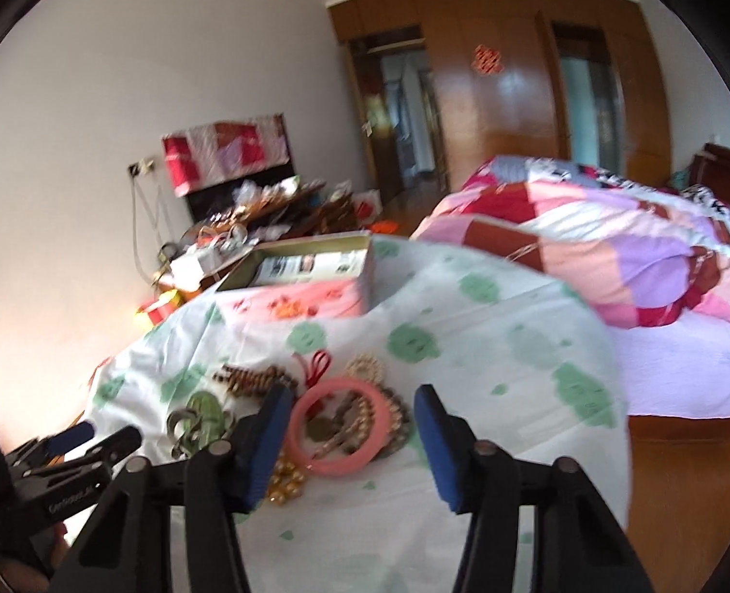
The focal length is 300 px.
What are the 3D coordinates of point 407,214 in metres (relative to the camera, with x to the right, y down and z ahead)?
(0.445, -0.847, 2.951)

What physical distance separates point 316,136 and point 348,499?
2724 millimetres

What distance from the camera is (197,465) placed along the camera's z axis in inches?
2.39

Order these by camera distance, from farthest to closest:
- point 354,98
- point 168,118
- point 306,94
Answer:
point 354,98
point 306,94
point 168,118

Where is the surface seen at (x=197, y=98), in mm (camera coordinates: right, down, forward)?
(-1019, -1280, 1335)

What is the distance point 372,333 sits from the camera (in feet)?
1.005

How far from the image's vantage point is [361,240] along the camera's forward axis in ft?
1.476

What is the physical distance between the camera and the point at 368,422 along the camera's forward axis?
0.200m

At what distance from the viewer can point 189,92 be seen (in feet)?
4.171

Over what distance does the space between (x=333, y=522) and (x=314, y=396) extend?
10.2 cm

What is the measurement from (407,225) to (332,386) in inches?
99.63

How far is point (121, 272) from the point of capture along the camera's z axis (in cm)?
113.7

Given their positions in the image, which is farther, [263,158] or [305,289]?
[263,158]

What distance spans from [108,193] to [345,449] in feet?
5.385

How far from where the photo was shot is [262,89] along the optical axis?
175.5cm

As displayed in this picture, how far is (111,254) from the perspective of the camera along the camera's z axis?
3.530 feet

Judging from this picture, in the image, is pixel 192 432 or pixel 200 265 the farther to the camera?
pixel 200 265
